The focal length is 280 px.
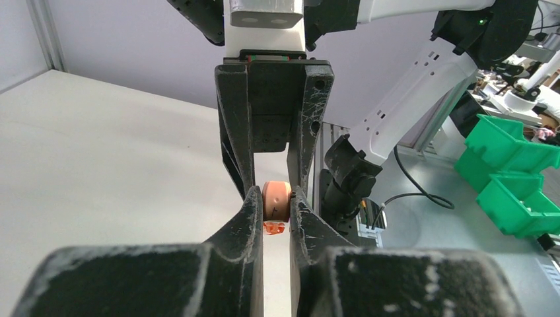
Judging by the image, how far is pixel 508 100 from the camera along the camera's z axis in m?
1.10

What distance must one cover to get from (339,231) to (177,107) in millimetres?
493

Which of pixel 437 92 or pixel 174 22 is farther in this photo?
pixel 174 22

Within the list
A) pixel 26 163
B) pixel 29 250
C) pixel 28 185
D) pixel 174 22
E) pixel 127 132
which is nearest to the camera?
pixel 29 250

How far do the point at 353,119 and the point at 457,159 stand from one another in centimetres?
31.2

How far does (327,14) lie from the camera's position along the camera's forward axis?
251mm

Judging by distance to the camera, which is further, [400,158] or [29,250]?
[400,158]

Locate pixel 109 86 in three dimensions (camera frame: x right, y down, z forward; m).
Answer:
(-0.441, -0.188, 0.723)

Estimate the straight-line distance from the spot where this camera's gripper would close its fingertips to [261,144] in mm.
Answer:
118

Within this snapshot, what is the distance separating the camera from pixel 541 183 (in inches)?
25.60

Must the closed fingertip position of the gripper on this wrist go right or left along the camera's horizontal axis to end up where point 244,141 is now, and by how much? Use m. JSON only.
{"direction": "left", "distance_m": 0.026}

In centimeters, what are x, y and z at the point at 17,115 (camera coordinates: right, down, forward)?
(-53.6, -8.8, 57.0)

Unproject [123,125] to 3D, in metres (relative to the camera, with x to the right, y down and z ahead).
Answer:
(-0.347, -0.075, 0.619)

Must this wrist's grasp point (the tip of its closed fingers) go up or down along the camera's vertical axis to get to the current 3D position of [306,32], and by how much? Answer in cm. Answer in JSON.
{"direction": "up", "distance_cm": 13.4}

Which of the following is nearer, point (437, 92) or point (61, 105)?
point (437, 92)

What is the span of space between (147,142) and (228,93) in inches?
18.37

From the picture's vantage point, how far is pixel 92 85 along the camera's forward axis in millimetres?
707

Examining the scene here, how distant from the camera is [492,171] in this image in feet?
2.12

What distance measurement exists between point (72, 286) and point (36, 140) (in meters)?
0.67

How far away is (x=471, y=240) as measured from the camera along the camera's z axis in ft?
1.89

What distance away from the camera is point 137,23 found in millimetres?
686

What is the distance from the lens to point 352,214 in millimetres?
536

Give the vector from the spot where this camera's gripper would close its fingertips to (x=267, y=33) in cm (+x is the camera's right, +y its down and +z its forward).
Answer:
(-0.8, -10.8, 5.2)

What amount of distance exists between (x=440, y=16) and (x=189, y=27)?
1.785ft

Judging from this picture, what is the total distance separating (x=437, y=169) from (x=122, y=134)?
0.77 metres

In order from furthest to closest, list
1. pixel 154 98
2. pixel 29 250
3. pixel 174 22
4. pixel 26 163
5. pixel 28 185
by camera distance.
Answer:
pixel 154 98 > pixel 174 22 > pixel 26 163 > pixel 28 185 > pixel 29 250

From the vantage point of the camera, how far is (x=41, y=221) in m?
0.41
